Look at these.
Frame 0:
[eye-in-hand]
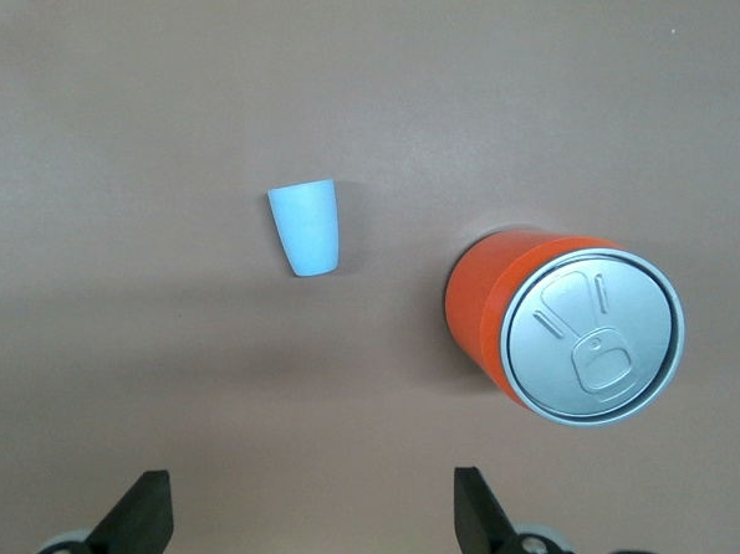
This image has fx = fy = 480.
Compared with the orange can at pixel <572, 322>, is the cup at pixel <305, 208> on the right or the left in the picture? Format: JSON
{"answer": "left"}
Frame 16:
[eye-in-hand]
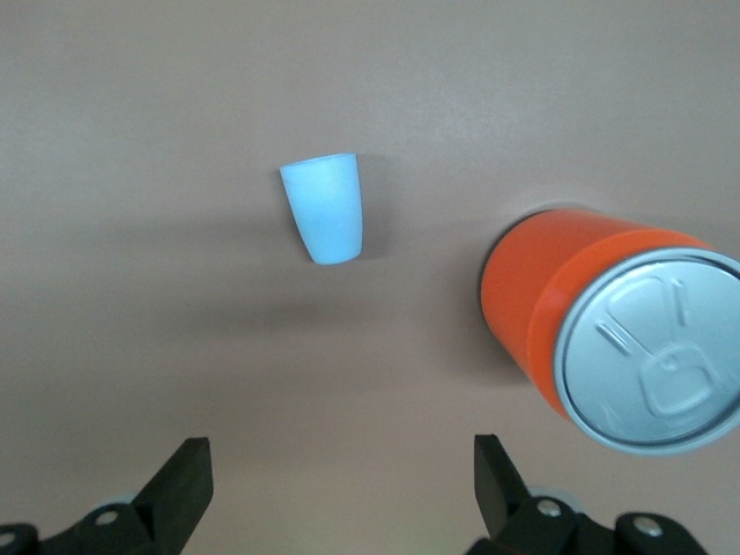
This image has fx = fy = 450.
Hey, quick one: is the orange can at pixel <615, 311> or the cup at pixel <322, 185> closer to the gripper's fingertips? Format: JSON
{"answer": "orange can"}
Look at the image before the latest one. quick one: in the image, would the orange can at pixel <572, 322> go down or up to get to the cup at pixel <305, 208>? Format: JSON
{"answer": "up"}
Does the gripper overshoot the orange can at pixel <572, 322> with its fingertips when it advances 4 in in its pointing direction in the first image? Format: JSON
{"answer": false}
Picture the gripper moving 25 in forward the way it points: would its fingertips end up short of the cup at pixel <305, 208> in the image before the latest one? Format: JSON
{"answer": false}
